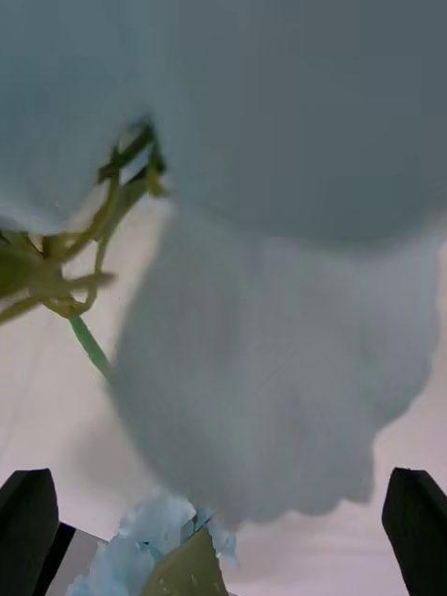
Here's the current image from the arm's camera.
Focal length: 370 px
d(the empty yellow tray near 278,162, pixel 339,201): Not in the image
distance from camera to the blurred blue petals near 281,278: 14.3 cm
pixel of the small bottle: Not found
